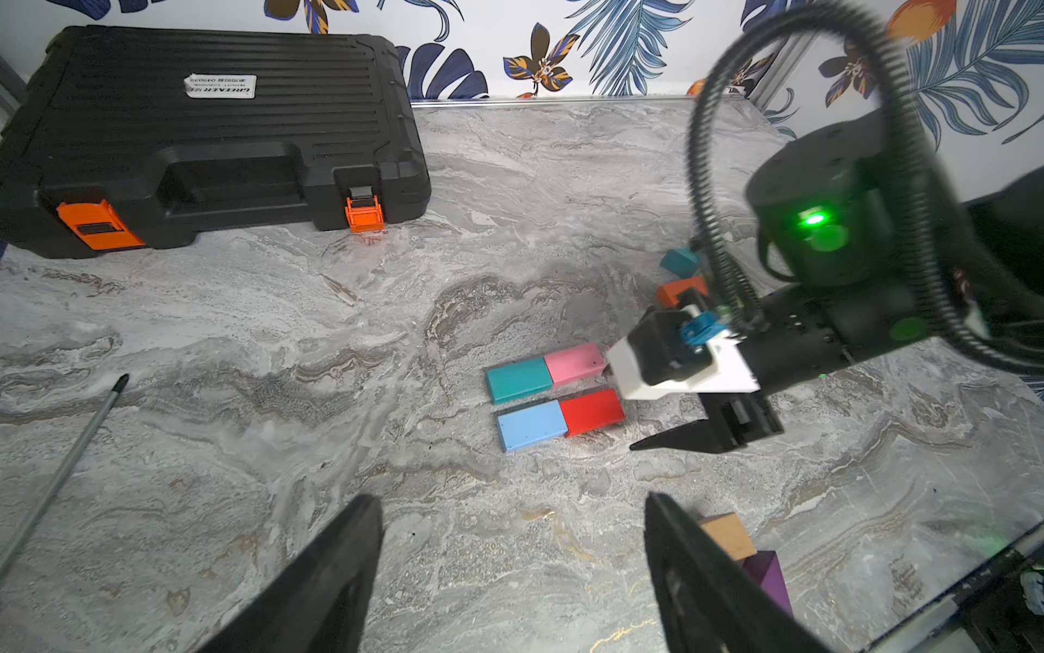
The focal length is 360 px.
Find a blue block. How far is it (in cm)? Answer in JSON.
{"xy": [530, 425], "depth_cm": 33.0}
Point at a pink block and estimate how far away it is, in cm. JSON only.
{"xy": [574, 363], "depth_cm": 36.8}
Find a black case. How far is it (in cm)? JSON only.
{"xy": [193, 164], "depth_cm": 34.9}
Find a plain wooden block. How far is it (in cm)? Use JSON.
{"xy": [730, 529], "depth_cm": 29.4}
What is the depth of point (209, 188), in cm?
37.0
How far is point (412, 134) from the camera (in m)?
0.409
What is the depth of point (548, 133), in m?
0.575
